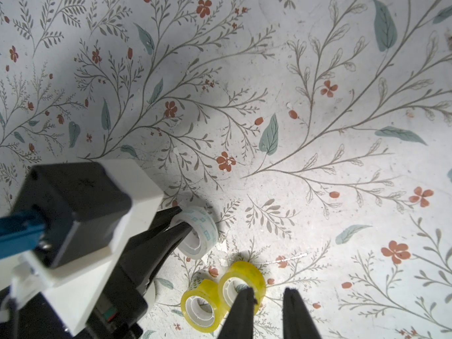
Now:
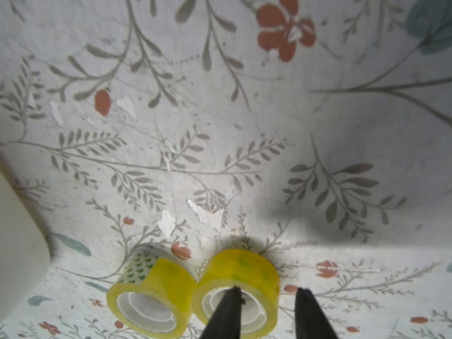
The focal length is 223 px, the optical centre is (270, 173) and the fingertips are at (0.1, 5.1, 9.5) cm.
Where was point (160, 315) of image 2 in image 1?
[208, 316]
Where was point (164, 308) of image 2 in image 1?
[209, 308]
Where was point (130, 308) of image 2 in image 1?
[192, 314]
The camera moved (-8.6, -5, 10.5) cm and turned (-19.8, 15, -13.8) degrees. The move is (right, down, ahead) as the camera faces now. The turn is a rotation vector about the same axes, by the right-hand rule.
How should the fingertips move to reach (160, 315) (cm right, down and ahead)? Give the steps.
Same point in image 1: (208, 316)
Lens distortion: small
With the camera's turn undone = (208, 316) rotated by (19.8, -15, 13.8) degrees = (128, 210)
Disparity in y = 210 − 315 = -105 px
Pixels from centre = 210 − 173 = 37 px
Depth = (focal length × move down − pixels from centre × move ahead) ÷ disparity = (223 × (-5) − 37 × 10.5) ÷ (-105) = (-1115 − 388.5) ÷ (-105) = -1503.5 ÷ (-105) = 14.3 cm
Right of the camera ≈ -7.1 cm
Down from the camera ≈ 8.5 cm
Offset = (right, down, depth) − fingertips = (-7.1, 8.5, 14.3) − (0.1, 5.1, 9.5) = (-7.2, 3.4, 4.8) cm
Would closing now pinch that exact spot? no
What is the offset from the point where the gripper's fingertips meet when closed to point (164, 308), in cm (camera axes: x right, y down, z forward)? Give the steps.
Same point in image 1: (209, 308)
Lens distortion: small
With the camera's turn undone = (209, 308) rotated by (19.8, -15, 13.8) degrees = (130, 204)
Disparity in y = 204 − 308 = -104 px
Pixels from centre = 204 − 173 = 31 px
Depth = (focal length × move down − pixels from centre × move ahead) ÷ disparity = (223 × (-5) − 31 × 10.5) ÷ (-104) = (-1115 − 325.5) ÷ (-104) = -1440.5 ÷ (-104) = 13.9 cm
Right of the camera ≈ -6.6 cm
Down from the camera ≈ 7.9 cm
Offset = (right, down, depth) − fingertips = (-6.6, 7.9, 13.9) − (0.1, 5.1, 9.5) = (-6.7, 2.8, 4.4) cm
Would closing now pinch that exact spot? no
